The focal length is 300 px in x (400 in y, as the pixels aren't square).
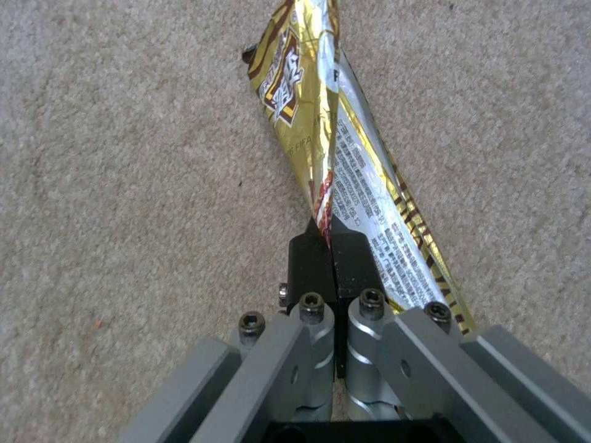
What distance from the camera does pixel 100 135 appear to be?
158 millimetres

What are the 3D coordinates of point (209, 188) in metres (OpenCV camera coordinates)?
(-0.044, -0.012, 0.149)

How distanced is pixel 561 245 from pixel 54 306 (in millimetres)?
239

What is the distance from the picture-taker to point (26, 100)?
0.164 metres

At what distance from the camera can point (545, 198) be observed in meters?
0.137

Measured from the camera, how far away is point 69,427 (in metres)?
0.133

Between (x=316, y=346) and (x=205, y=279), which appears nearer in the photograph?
(x=316, y=346)

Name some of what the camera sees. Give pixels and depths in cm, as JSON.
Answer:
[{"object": "gold wrapper", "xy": [326, 135], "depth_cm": 11.8}]

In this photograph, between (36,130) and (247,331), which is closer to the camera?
(247,331)

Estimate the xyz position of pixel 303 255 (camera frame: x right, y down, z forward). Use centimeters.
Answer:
(0.2, 1.0, 11.9)

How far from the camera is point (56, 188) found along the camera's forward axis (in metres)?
0.154

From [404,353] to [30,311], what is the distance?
0.171 m

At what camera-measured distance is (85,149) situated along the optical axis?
6.18 inches

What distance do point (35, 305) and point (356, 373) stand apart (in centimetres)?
15.5

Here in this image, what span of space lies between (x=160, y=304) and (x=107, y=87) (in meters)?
0.096

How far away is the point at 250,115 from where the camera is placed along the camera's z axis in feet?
0.506

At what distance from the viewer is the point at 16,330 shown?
5.60 inches

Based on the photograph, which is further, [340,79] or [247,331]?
[340,79]
